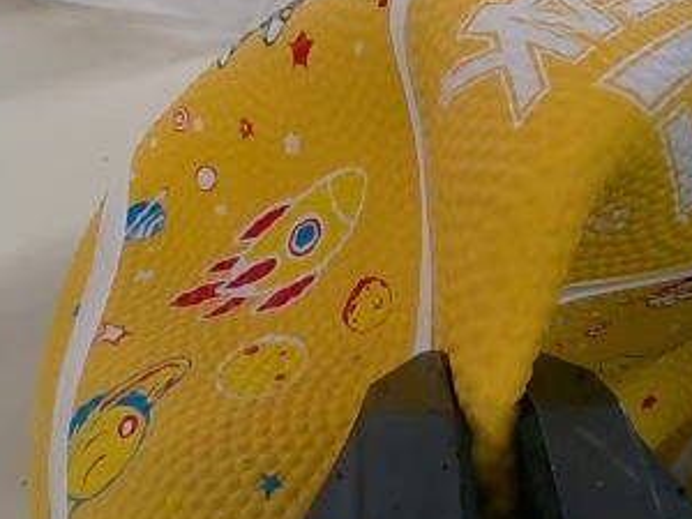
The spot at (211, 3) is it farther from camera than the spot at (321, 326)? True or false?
True.
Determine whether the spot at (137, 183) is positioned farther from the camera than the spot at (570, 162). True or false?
True.
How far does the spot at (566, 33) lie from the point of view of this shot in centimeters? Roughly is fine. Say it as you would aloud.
Ten centimetres.
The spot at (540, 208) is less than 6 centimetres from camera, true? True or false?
False.
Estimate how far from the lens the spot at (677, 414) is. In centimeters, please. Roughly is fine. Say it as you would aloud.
Fourteen centimetres.
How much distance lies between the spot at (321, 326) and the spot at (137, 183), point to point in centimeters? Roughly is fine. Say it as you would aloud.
Six centimetres.
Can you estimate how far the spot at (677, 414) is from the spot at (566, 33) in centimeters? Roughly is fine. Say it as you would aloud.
Seven centimetres.
